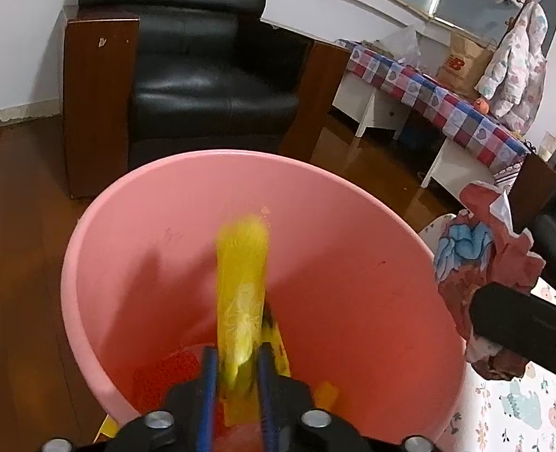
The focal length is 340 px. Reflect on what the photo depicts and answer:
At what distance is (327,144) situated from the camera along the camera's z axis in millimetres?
1735

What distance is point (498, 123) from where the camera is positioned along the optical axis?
1.448m

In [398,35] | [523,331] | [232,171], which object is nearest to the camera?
[523,331]

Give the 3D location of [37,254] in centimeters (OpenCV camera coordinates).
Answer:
(-61.3, 5.5, 70.0)

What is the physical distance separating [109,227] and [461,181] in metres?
1.728

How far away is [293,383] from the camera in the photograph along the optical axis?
0.092 meters

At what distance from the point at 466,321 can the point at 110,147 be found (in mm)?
938

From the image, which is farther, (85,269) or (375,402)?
(375,402)

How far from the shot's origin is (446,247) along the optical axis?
0.138 metres

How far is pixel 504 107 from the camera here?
1519 mm

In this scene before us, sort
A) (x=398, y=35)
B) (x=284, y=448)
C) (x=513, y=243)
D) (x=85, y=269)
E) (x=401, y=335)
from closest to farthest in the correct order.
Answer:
(x=284, y=448), (x=513, y=243), (x=85, y=269), (x=401, y=335), (x=398, y=35)

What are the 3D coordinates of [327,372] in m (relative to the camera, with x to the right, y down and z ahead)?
(0.047, 0.131, 0.283)

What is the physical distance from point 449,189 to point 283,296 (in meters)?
1.595

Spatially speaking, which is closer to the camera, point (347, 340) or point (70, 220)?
point (347, 340)

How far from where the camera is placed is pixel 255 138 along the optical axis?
109.2cm

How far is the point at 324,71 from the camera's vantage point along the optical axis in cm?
106.1

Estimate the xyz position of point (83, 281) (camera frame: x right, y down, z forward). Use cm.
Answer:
(-9.0, 2.4, 13.5)

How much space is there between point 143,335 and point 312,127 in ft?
3.601

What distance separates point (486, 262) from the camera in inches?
4.63

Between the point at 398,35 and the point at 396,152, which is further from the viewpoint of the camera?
the point at 396,152

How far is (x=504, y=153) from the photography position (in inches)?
49.90

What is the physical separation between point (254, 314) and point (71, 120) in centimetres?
85.5

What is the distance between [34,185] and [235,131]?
68.7cm
